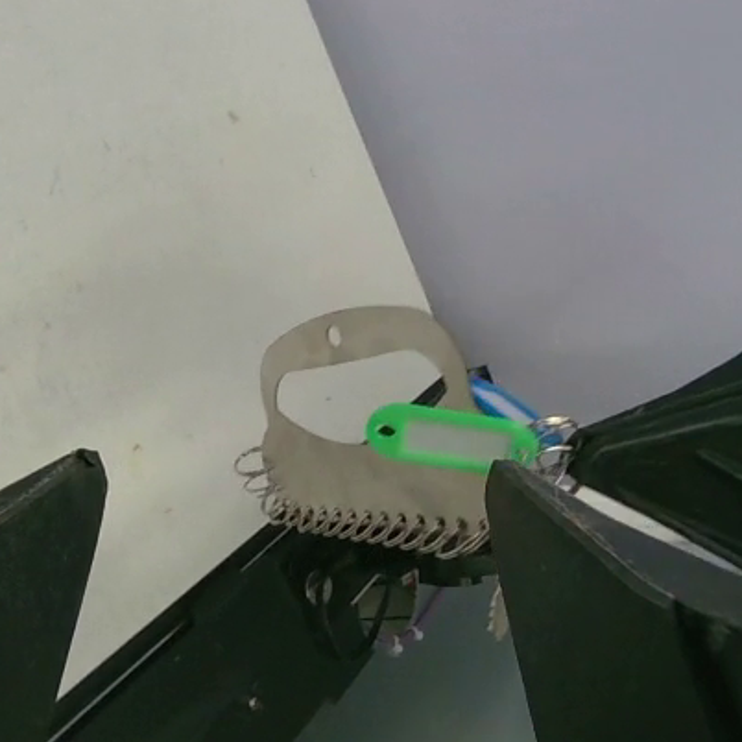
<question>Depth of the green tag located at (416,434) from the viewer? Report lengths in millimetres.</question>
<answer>206 millimetres</answer>
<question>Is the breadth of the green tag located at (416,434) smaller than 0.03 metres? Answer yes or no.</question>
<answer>yes</answer>
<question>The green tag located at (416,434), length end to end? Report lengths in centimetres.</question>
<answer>4.7 centimetres</answer>
